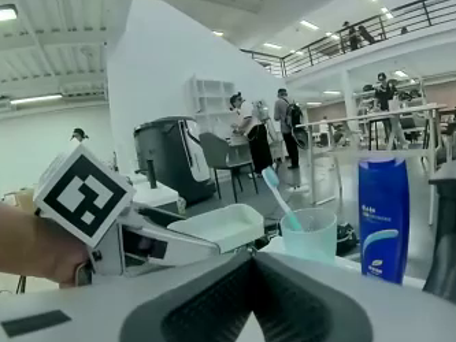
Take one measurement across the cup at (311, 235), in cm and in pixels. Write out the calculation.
True size ≈ 7.0 cm
Edges: (282, 235), (336, 235)
Apparent size = 336 − 282 = 54 px
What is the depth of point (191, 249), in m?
0.21
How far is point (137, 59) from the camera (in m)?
2.64
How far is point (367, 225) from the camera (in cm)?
19.2
